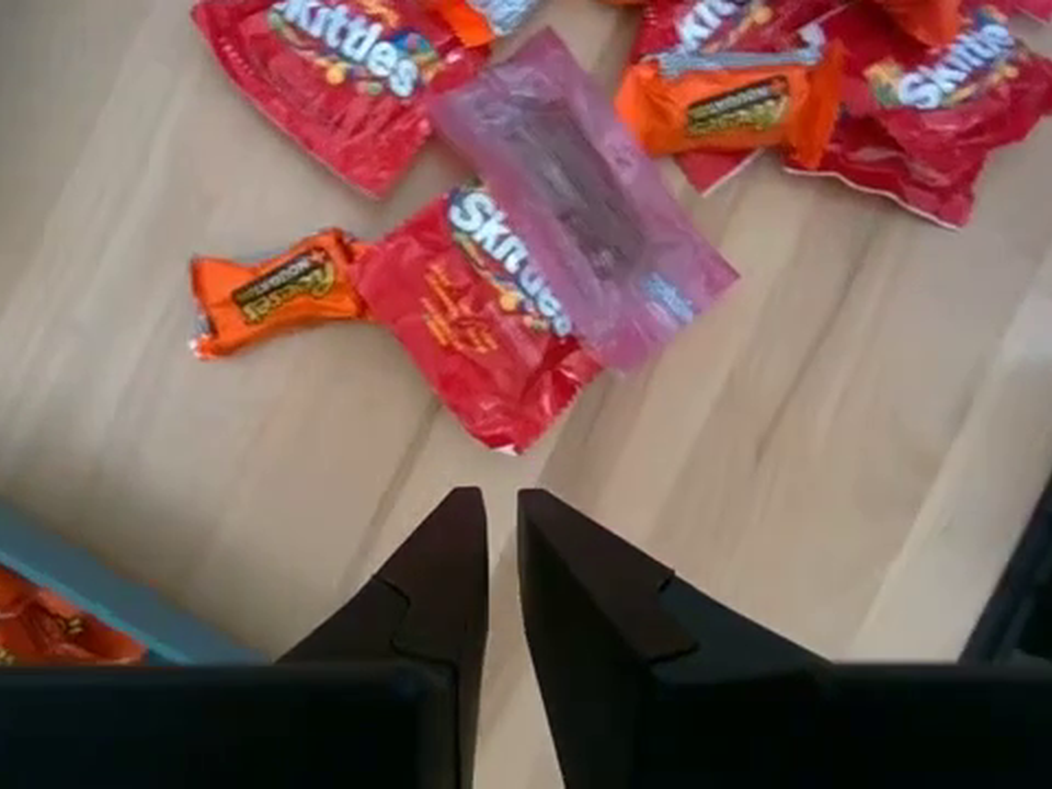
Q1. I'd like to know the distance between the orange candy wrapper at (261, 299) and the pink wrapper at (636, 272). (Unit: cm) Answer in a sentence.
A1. In the real scene, the orange candy wrapper at (261, 299) and the pink wrapper at (636, 272) are separated by 12.6 cm, point to point.

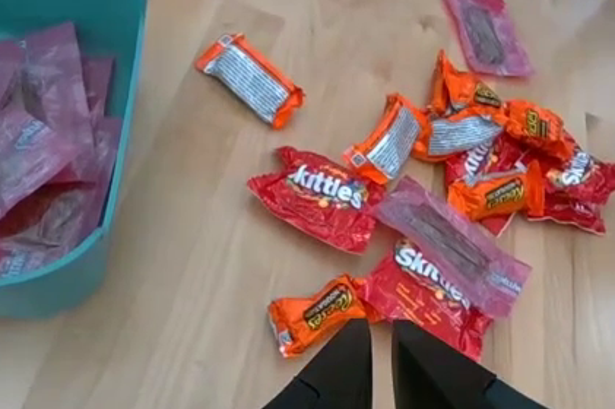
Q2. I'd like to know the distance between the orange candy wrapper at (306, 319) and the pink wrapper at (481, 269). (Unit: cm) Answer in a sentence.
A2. In the real scene, the orange candy wrapper at (306, 319) and the pink wrapper at (481, 269) are separated by 13.0 cm, point to point.

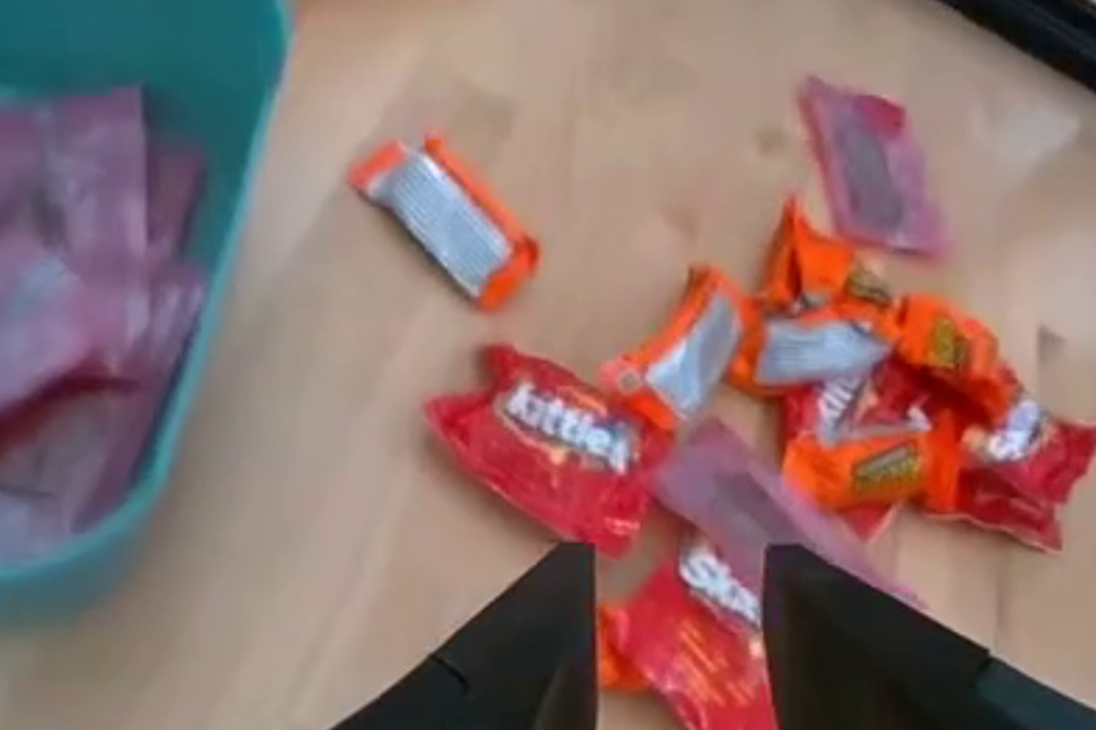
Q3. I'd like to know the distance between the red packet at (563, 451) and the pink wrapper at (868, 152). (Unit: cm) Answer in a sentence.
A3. In the real scene, the red packet at (563, 451) and the pink wrapper at (868, 152) are separated by 27.2 cm, point to point.

